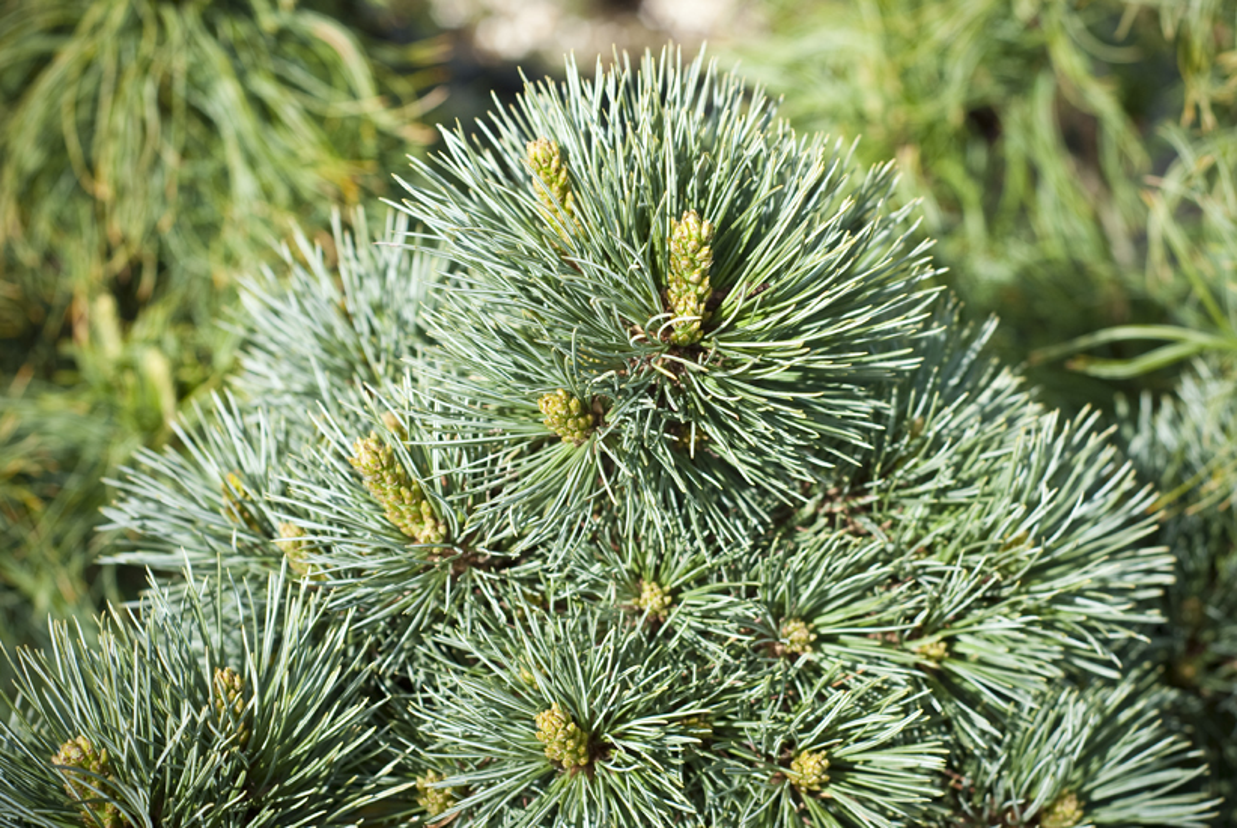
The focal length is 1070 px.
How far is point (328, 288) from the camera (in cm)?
30.8
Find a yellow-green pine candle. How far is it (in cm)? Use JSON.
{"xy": [689, 276], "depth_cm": 23.5}
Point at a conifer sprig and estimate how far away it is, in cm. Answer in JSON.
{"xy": [623, 279], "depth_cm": 23.6}
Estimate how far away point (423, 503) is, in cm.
25.1
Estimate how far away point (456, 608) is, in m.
0.260
